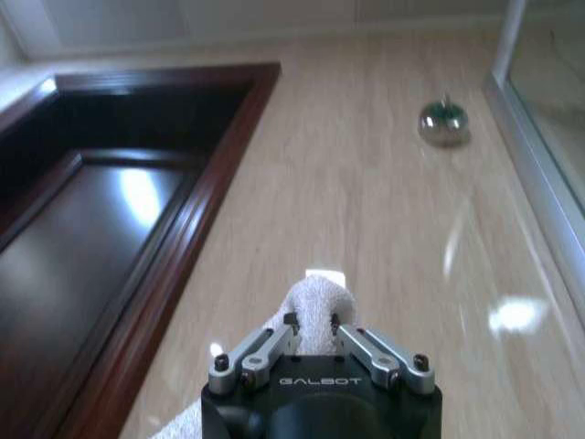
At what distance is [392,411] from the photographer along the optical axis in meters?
0.11

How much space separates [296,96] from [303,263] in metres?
0.41

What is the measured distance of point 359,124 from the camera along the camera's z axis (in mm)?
599

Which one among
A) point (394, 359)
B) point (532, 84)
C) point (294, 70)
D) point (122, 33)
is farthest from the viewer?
point (122, 33)

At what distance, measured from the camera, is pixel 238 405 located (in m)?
0.11

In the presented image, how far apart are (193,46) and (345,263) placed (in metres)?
0.91

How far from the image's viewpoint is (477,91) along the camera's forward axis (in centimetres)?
62.1

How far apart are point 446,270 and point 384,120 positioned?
0.31 metres

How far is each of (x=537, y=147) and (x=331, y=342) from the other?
0.45 m

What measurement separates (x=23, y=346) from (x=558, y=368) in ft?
2.51

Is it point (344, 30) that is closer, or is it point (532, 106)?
point (532, 106)

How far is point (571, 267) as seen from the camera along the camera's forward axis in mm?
333

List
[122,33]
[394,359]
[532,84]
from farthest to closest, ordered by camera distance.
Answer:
1. [122,33]
2. [532,84]
3. [394,359]

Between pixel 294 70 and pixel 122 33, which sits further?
pixel 122 33

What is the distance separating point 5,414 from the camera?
0.44 meters

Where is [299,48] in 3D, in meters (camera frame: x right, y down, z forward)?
(0.011, -0.400, 0.881)

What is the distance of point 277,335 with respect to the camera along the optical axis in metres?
0.16

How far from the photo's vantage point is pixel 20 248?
657 mm

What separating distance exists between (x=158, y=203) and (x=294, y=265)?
443mm

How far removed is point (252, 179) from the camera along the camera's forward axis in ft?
1.75

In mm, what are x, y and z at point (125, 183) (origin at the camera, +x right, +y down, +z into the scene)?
(-445, -83, 761)

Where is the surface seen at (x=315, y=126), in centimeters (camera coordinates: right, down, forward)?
(4.2, -15.6, 61.6)

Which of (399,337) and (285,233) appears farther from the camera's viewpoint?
(285,233)
